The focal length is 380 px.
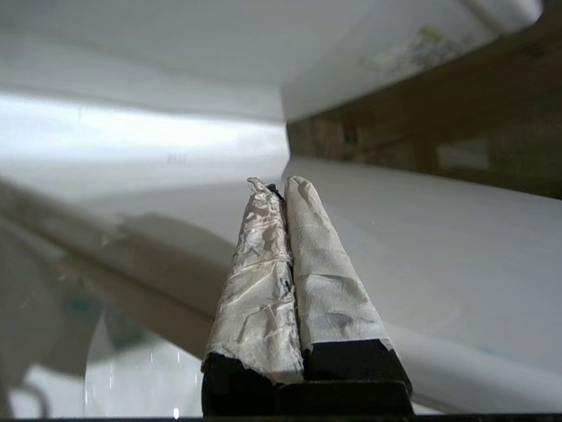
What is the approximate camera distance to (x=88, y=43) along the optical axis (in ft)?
0.818

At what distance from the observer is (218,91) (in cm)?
37.4

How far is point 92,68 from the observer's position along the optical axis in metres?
0.280

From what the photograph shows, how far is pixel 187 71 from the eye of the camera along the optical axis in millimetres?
318

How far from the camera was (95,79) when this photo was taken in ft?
0.972

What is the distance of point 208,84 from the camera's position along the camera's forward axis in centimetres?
35.4

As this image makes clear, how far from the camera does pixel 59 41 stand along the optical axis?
0.791 feet

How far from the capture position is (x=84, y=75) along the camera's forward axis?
0.942 ft
